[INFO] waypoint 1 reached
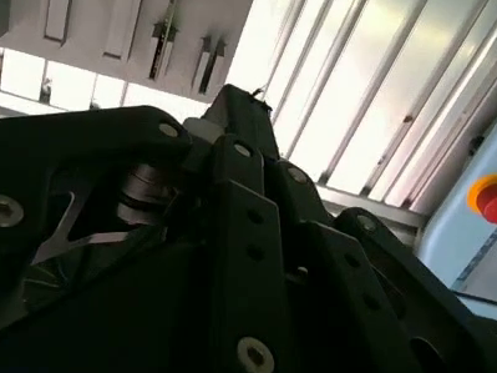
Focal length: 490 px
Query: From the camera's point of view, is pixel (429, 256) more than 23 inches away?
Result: No
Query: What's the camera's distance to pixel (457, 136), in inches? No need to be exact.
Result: Along the camera's viewing axis, pixel (457, 136) is 16 inches out.
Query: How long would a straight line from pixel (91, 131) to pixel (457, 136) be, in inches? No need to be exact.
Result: Straight-line distance, pixel (91, 131) to pixel (457, 136): 15 inches.
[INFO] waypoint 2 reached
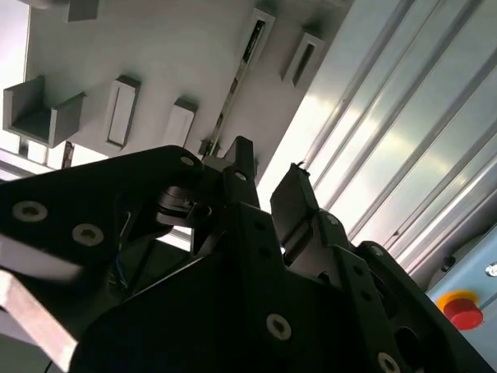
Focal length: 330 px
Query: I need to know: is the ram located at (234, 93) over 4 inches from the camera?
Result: Yes
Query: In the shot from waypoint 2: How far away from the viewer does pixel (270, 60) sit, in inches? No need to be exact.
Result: By my estimate, pixel (270, 60) is 9 inches from the camera.
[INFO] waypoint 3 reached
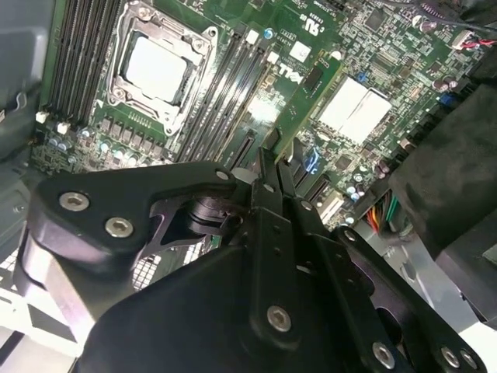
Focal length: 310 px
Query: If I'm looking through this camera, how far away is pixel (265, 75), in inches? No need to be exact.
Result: From where the picture was taken, pixel (265, 75) is about 10 inches away.
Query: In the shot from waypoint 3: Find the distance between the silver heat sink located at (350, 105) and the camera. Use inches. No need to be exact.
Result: Relative to the camera, the silver heat sink located at (350, 105) sits at a depth of 10 inches.
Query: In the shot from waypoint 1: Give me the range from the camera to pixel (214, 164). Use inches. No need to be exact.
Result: The range from the camera to pixel (214, 164) is 4 inches.
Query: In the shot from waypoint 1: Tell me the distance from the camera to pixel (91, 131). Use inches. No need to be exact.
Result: The camera sees pixel (91, 131) at a depth of 4 inches.
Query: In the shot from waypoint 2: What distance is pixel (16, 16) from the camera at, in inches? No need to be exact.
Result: By my estimate, pixel (16, 16) is 9 inches from the camera.
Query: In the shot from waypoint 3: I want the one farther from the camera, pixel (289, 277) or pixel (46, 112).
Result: Between pixel (289, 277) and pixel (46, 112), the greater distance from the camera belongs to pixel (46, 112).
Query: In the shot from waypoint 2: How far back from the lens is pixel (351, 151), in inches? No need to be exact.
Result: From where the picture was taken, pixel (351, 151) is about 11 inches away.
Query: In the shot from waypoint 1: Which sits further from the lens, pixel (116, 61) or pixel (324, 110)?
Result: Looking at pixel (324, 110) and pixel (116, 61), the one further back is pixel (324, 110).
